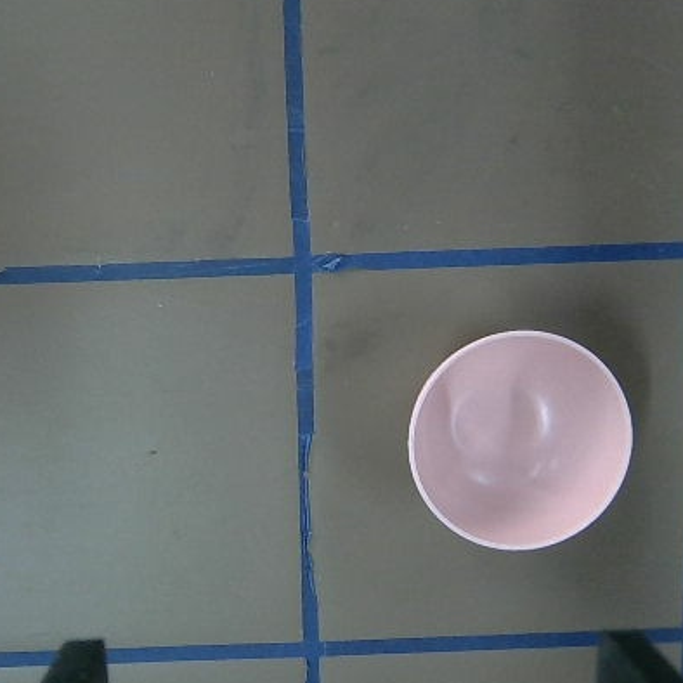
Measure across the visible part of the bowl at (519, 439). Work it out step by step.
Physical span: about 11.8 cm
Edges: (520, 331), (520, 550)
Span in the image = 550 - 331 = 219 px
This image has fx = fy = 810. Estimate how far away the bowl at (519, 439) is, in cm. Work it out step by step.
Distance = focal length * physical span / span in the image = 810 * 11.8 / 219 = 43.6 cm
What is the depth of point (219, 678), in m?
0.499
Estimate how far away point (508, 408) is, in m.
0.472
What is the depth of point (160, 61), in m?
0.447
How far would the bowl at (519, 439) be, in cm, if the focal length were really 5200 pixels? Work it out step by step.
Distance = focal length * physical span / span in the image = 5200 * 11.8 / 219 = 280.2 cm
